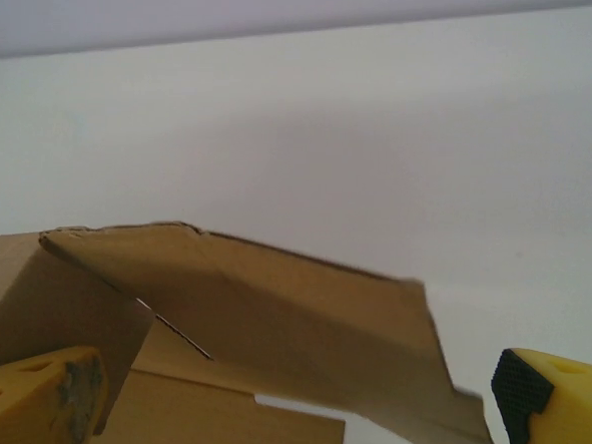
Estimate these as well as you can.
* **the point at 361,160 to the point at 127,198 dist (m):** 0.252
* **the point at 221,67 camera distance (m):** 0.478
* **est. distance the point at 137,152 to the point at 221,67 (m):** 0.145
* **the point at 102,206 depth (from camera) (m):** 0.427
* **the point at 102,206 ↔ the point at 430,146 distance (m):** 0.347
* **the point at 430,146 depth value (m):** 0.360
* **extra camera distance the point at 137,152 compared to the point at 537,106 (m):** 0.100
